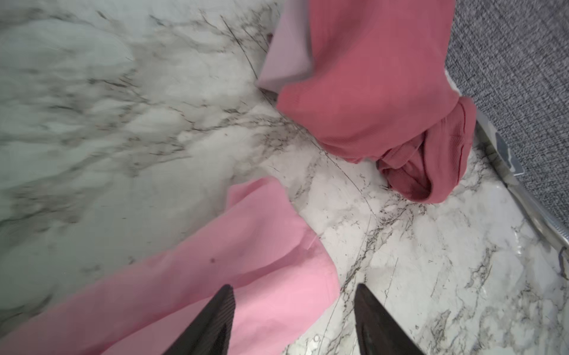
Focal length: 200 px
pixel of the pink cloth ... column 222, row 270
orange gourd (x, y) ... not in frame
